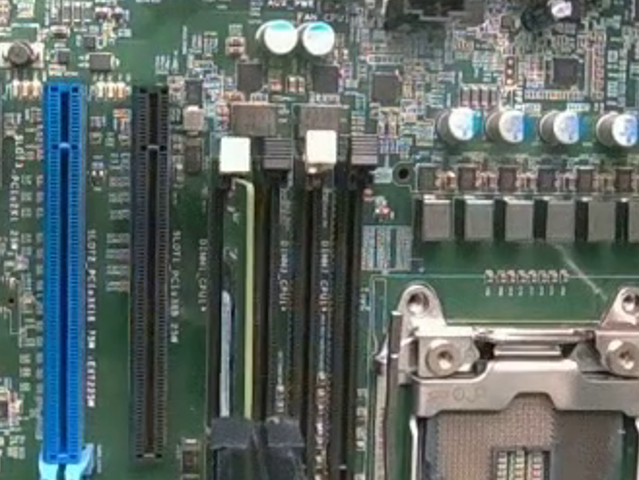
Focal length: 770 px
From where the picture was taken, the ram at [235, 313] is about 0.19 metres away.
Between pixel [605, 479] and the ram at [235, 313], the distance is 0.11 metres.
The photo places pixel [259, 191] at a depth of 0.18 metres.
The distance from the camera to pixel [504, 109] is 0.19 metres.
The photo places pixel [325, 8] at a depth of 0.19 metres.
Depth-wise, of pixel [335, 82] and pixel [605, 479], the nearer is pixel [335, 82].
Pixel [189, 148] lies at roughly 0.18 metres from the camera.
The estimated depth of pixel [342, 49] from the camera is 0.19 metres.
